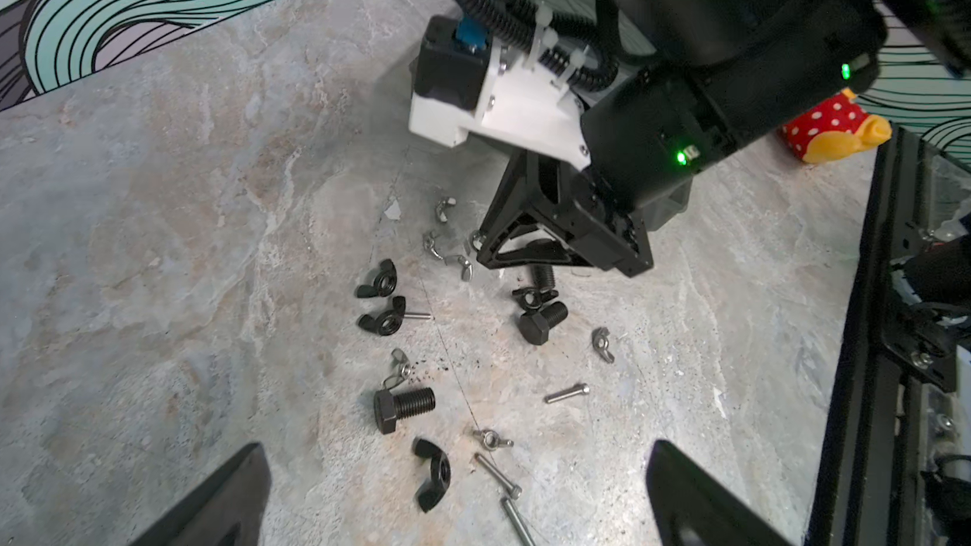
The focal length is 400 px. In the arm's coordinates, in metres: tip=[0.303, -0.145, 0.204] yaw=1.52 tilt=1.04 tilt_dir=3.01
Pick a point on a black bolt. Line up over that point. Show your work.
Black bolt: pixel (394, 407)
Where the gripper would land: (417, 480)
Gap right in the picture ≈ -0.019 m
Gap up in the picture ≈ 0.040 m
Picture right, in the arm's axes = (cos(yaw), sin(yaw)) = (cos(1.52), sin(1.52)) = (0.051, 0.999)
Picture up, in the arm's axes = (-sin(yaw), cos(yaw)) = (-0.999, 0.051)
Move = gap right * picture right + gap up * picture up = -0.019 * (0.051, 0.999) + 0.040 * (-0.999, 0.051) = (-0.041, -0.017) m
New position = tip + move = (0.303, -0.145) + (-0.041, -0.017) = (0.262, -0.162) m
Distance to move = sqrt((-0.041)^2 + (-0.017)^2) = 0.044 m
Lined up before moving (within 0.02 m)? 0.044 >= 0.02, so no
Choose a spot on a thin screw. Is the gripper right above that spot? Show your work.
Thin screw: pixel (511, 487)
Where the gripper would land: (417, 480)
Gap right in the picture ≈ 0.063 m
Gap up in the picture ≈ -0.004 m
Picture right, in the arm's axes = (cos(yaw), sin(yaw)) = (cos(1.52), sin(1.52)) = (0.051, 0.999)
Picture up, in the arm's axes = (-sin(yaw), cos(yaw)) = (-0.999, 0.051)
Move = gap right * picture right + gap up * picture up = 0.063 * (0.051, 0.999) + (-0.004) * (-0.999, 0.051) = (0.007, 0.063) m
New position = tip + move = (0.303, -0.145) + (0.007, 0.063) = (0.310, -0.082) m
Distance to move = sqrt(0.007^2 + 0.063^2) = 0.063 m
Lined up (within 0.02 m)? 0.063 >= 0.02, so no
